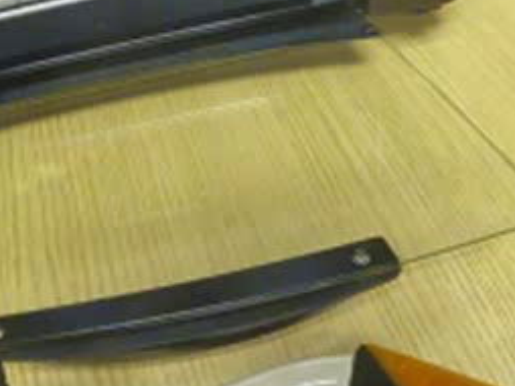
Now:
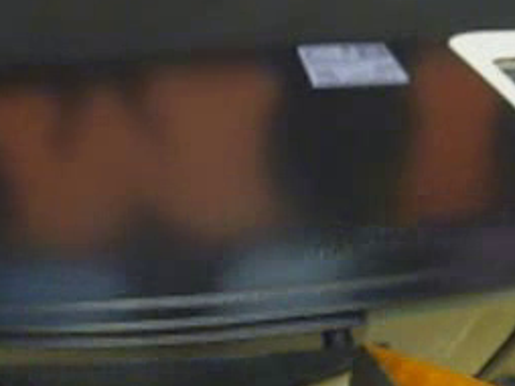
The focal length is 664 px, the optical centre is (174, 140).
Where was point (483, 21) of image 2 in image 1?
out of view
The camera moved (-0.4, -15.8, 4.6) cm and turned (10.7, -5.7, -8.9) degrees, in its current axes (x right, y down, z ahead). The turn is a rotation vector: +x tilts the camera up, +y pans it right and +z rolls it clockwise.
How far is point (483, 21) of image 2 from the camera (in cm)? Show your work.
In image 1: out of view, so can't triangulate
Estimated depth ~ 64.1 cm
